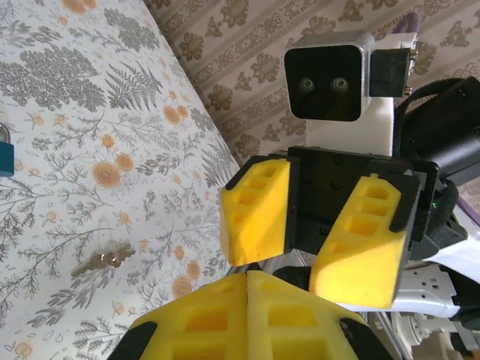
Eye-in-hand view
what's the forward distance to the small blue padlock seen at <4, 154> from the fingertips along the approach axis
The forward distance from the fingertips along the gripper's pointing direction to the small blue padlock seen at <4, 154> is 0.214 m.
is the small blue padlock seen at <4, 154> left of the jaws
Yes.
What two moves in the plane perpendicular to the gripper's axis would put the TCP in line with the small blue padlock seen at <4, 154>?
The sideways and vertical offset from the gripper's axis to the small blue padlock seen at <4, 154> is 0.252 m left and 0.035 m down.
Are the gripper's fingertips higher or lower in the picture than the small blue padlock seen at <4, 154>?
In the picture, the gripper's fingertips appear lower than the small blue padlock seen at <4, 154>.
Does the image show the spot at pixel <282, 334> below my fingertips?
Yes.
